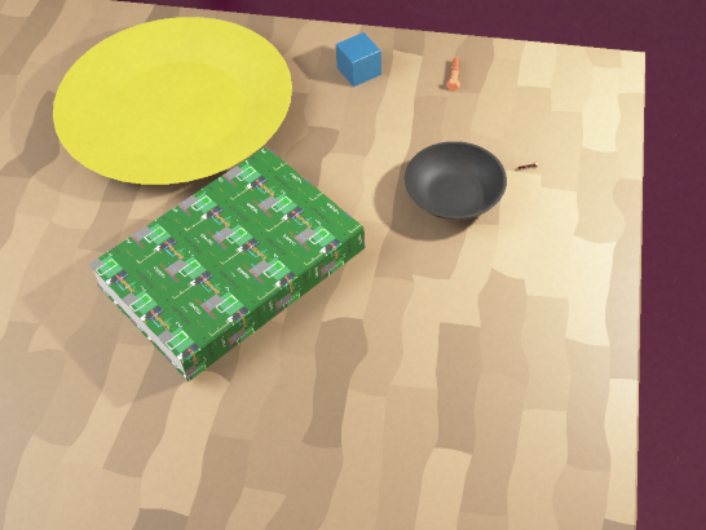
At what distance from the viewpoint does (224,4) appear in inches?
100.59

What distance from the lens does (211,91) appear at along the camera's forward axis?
3.638 feet

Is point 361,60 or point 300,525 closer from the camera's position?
point 300,525

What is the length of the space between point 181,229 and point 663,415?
45.97 inches

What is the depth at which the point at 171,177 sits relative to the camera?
1.013m

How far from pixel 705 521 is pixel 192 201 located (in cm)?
115.2

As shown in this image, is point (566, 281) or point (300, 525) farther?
point (566, 281)

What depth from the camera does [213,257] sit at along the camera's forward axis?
0.935m

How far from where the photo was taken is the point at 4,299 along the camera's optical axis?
0.957m

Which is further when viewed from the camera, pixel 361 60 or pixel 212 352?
pixel 361 60

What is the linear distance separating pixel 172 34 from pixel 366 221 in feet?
1.140

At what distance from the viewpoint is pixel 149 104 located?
3.611ft

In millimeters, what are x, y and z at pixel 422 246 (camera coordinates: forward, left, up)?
(975, -67, 18)

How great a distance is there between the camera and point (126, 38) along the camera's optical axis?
114.2 centimetres

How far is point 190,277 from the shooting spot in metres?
0.923

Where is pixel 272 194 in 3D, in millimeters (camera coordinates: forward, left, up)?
(978, 78, 68)

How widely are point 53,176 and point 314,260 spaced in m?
0.312
